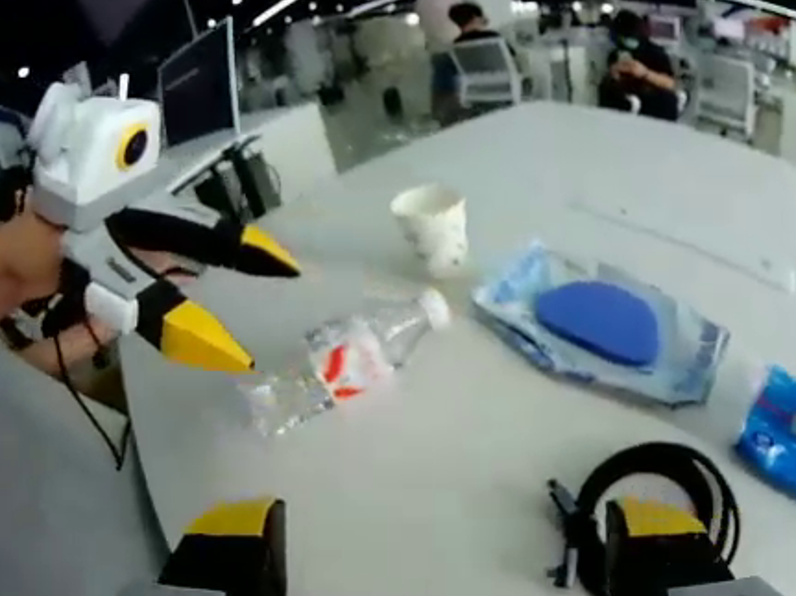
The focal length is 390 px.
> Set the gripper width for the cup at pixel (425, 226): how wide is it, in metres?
0.054 m.
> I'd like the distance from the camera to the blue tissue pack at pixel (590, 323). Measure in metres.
0.299 m.
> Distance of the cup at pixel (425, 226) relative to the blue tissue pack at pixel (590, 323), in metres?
0.165 m.
